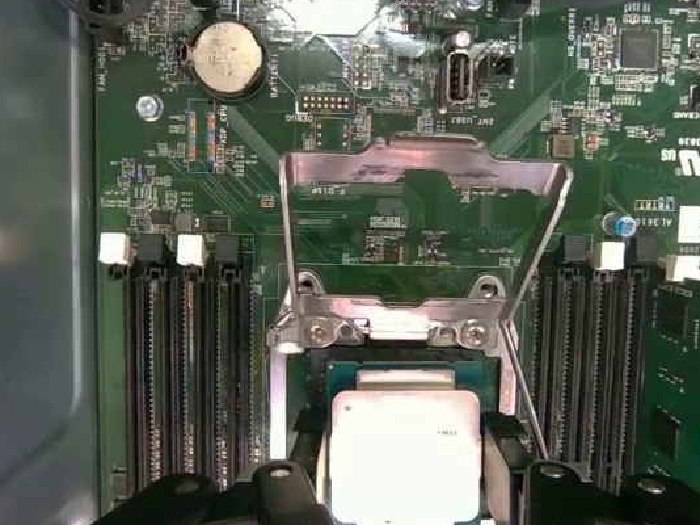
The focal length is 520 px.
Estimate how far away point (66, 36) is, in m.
0.141
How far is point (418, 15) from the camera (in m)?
0.154
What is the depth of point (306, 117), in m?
0.155
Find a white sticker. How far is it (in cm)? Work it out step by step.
Position in the image: (698, 221)
Opposite edges: (698, 206), (698, 243)
Size in the image = 243 - 206 = 37 px
Physical size ~ 1.2 cm
Depth = focal length * physical size / size in the image = 520 * 1.2 / 37 = 16.9 cm
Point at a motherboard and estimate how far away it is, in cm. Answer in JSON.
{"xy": [654, 309], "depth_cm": 15.4}
